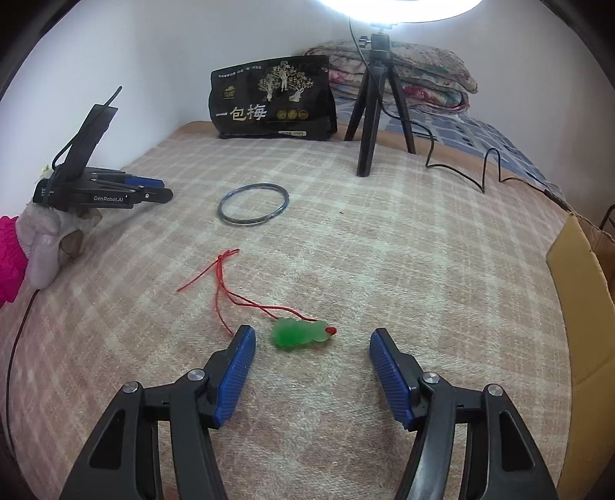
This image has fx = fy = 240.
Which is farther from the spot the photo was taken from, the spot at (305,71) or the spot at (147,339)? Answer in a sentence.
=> Between the spot at (305,71) and the spot at (147,339), the one lying at greater depth is the spot at (305,71).
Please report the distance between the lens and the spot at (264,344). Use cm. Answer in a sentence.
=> The depth of the spot at (264,344) is 12.3 cm.
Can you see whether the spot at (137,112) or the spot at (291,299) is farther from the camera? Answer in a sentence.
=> Of the spot at (137,112) and the spot at (291,299), the more distant from the viewpoint is the spot at (137,112).
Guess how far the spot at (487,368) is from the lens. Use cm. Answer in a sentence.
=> The distance between the lens and the spot at (487,368) is 10.1 cm.
